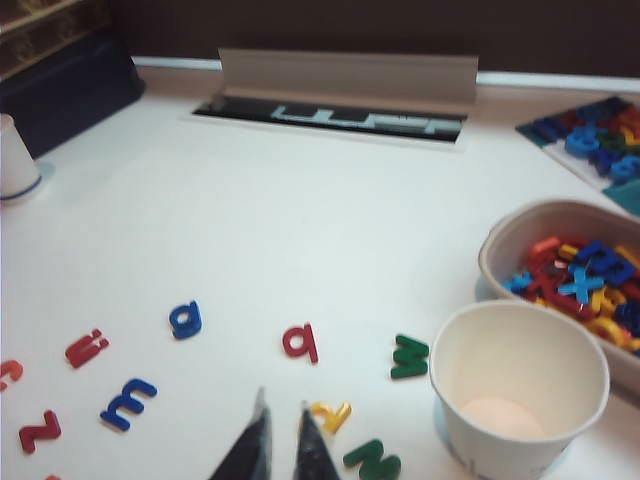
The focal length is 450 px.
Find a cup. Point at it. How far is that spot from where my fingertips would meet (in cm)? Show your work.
Where the fingertips would meet: at (283, 415), depth: about 9.6 cm
Cup: at (520, 390), depth: about 26.0 cm
Forward = object depth - fingertip depth = 26.0 - 9.6 = 16.4 cm
Right of the fingertips: about 12.0 cm
Down from the fingertips: about 4.9 cm
Total distance = sqrt(forward^2 + right^2 + down^2) = sqrt(16.4^2 + 12.0^2 + 4.9^2) = 20.9 cm
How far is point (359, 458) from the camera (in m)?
0.262
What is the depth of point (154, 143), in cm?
59.6
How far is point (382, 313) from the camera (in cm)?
34.1
